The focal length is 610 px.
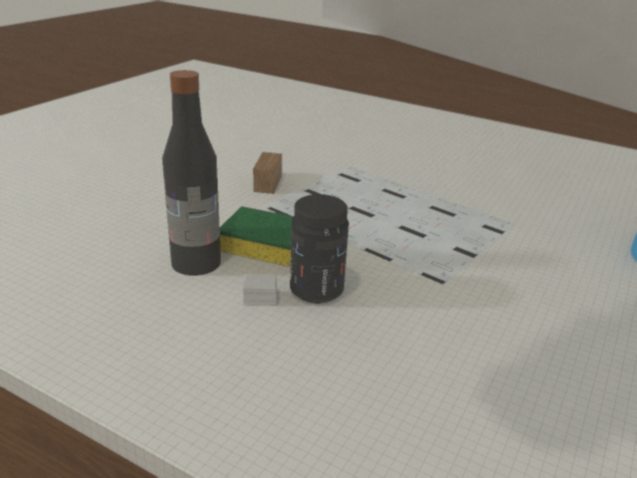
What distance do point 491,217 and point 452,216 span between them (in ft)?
0.187

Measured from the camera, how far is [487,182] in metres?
1.002

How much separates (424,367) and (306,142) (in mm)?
613

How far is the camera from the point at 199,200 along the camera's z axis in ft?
2.236

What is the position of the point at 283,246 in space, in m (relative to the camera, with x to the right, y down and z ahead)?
(-0.043, 0.009, 0.741)

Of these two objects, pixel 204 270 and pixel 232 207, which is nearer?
pixel 204 270

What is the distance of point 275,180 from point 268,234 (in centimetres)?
18.7

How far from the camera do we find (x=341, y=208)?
65.1 centimetres

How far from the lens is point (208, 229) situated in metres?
0.706

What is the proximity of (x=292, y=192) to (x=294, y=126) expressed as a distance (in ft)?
0.972

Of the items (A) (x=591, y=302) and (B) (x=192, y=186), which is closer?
(B) (x=192, y=186)

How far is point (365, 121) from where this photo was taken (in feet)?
4.062

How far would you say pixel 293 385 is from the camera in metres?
0.574

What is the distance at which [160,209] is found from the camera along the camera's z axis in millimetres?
870

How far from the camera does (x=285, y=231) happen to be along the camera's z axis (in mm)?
768

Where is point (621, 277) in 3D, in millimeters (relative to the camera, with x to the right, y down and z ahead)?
(378, 48, 767)

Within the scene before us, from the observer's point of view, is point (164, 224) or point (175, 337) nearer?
point (175, 337)
